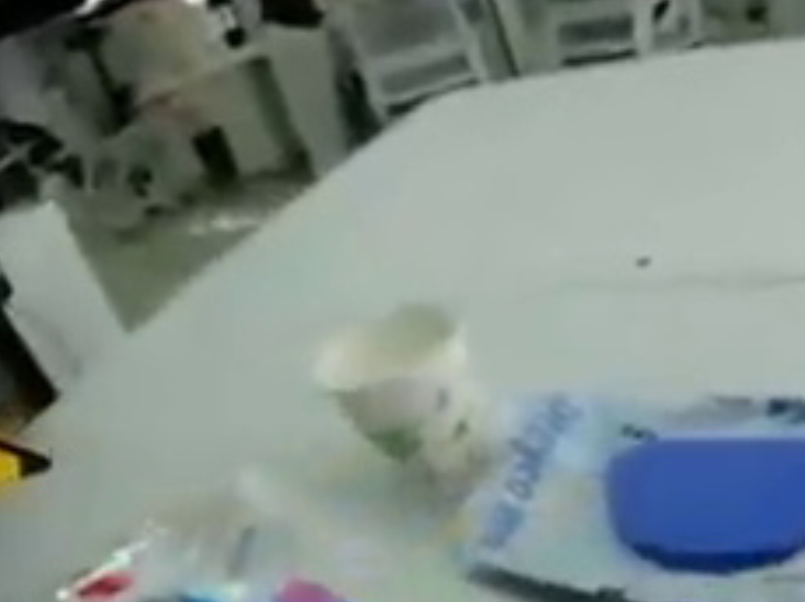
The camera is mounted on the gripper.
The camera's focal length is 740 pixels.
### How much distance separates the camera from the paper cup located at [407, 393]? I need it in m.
approx. 0.323 m

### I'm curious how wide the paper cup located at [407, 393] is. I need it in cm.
approx. 5.7 cm

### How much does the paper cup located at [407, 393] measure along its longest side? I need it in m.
approx. 0.081 m

